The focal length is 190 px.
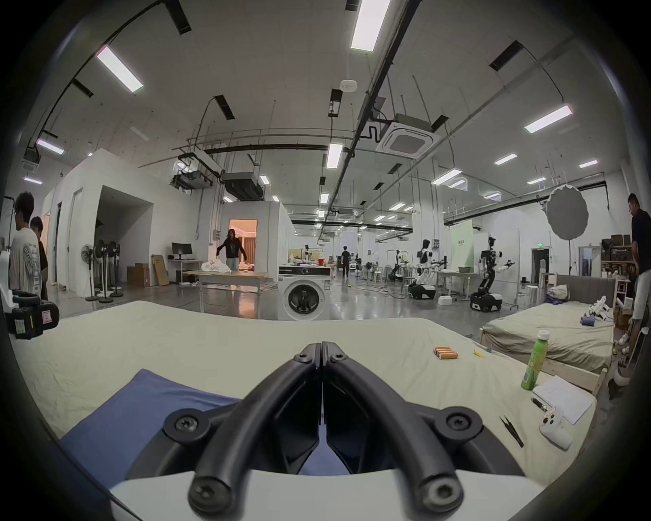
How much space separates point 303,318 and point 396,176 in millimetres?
8290

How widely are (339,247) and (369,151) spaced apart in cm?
409.9

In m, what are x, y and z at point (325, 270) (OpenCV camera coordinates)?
(-0.005, 0.106, 2.106)

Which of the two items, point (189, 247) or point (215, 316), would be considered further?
point (189, 247)

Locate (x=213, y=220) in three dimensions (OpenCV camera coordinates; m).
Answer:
(-3.999, -1.452, 6.030)

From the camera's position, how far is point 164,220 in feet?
14.230

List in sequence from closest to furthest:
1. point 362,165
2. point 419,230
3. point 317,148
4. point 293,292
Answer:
1. point 293,292
2. point 317,148
3. point 419,230
4. point 362,165

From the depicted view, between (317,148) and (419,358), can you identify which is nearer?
(419,358)

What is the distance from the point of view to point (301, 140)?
5.630 m

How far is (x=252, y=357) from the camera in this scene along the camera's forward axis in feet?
1.921

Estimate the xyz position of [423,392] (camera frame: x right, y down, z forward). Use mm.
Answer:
(262, 352, 393)

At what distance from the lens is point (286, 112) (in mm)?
4483

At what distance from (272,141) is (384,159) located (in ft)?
14.436

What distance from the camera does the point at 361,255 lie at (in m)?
8.140

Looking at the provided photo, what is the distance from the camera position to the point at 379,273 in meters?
7.816

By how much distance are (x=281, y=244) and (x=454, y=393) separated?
7333 mm

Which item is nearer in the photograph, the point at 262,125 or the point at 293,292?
the point at 293,292

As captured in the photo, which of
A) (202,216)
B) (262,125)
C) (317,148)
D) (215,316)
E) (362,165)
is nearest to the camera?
(215,316)

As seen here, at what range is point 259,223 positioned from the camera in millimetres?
6751

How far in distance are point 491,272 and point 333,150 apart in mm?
4311

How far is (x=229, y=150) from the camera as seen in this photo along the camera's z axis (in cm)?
399.3

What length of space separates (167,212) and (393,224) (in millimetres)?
8894

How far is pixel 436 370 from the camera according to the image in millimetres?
493
